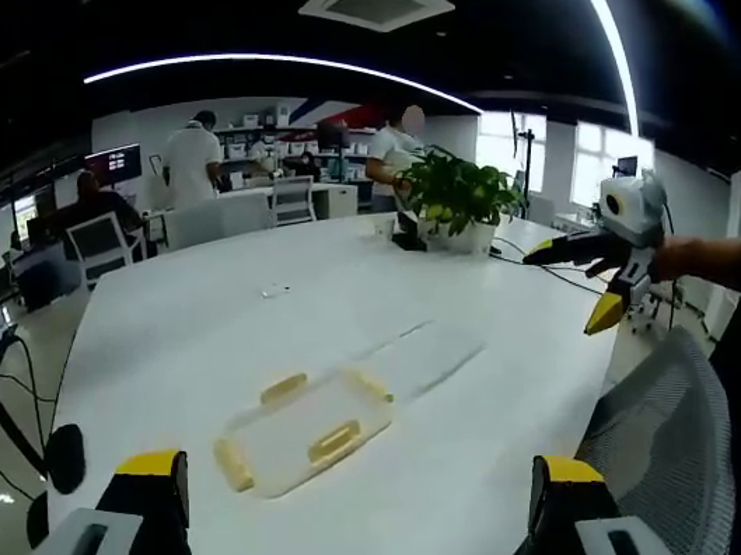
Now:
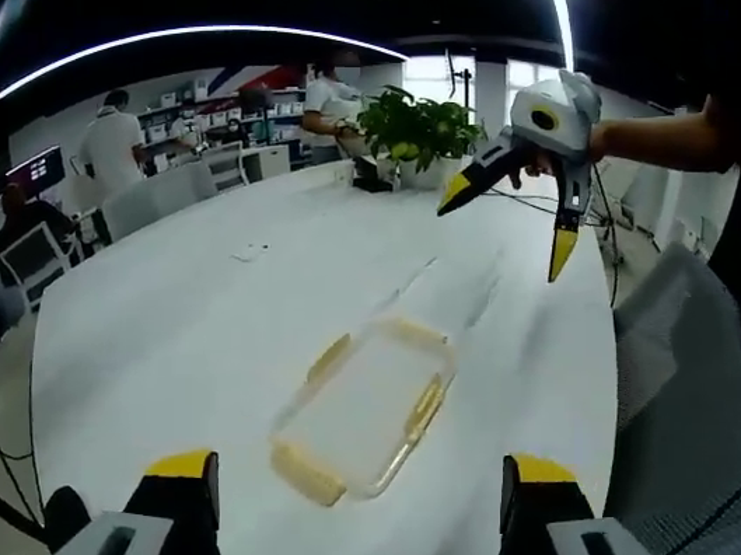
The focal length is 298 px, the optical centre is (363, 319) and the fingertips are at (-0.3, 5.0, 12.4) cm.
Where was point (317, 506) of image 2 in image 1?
[230, 489]
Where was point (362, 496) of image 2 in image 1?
[264, 495]
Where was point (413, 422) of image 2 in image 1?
[318, 453]
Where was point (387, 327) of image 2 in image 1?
[348, 376]
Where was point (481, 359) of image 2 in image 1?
[418, 421]
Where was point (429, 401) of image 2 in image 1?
[338, 440]
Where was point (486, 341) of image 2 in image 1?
[431, 408]
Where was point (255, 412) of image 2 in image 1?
[219, 414]
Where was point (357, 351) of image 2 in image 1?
[313, 390]
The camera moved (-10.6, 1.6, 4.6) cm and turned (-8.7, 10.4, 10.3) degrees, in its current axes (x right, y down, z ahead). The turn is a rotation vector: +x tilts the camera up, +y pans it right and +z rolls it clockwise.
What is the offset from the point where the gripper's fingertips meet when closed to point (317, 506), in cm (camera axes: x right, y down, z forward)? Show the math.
In image 1: (230, 489)
Lens distortion: too large to triangulate
Depth ≈ 18.1 cm
Right of the camera ≈ -3.3 cm
Down from the camera ≈ 13.4 cm
From the fingertips = (right, down, depth) - fingertips = (-3.3, 13.4, 18.1) - (-0.3, 5.0, 12.4) = (-3.0, 8.4, 5.7) cm
Is that point where the fingertips would close? no
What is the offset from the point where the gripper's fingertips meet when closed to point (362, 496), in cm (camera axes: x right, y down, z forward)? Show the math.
In image 1: (264, 495)
Lens distortion: too large to triangulate
Depth ≈ 18.7 cm
Right of the camera ≈ -0.1 cm
Down from the camera ≈ 12.7 cm
From the fingertips = (right, down, depth) - fingertips = (-0.1, 12.7, 18.7) - (-0.3, 5.0, 12.4) = (0.2, 7.7, 6.3) cm
Is that point where the fingertips would close? no
